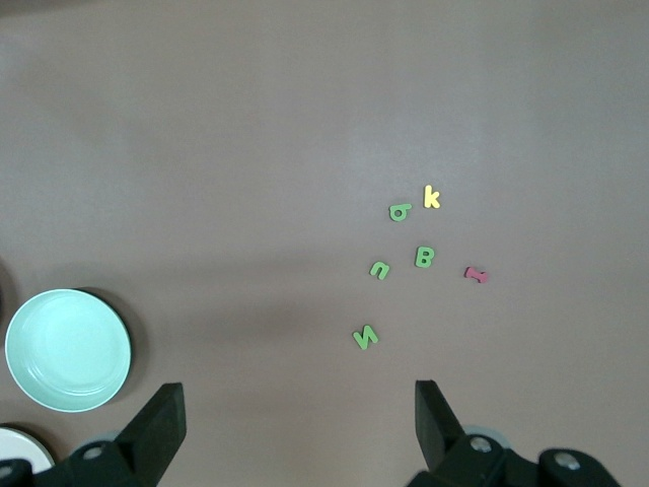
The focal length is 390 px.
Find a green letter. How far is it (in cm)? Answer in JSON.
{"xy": [424, 253], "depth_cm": 60.0}
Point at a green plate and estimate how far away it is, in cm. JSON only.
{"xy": [66, 345], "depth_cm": 62.7}
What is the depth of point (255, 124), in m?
0.593
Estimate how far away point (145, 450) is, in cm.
11.7
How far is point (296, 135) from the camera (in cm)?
59.2
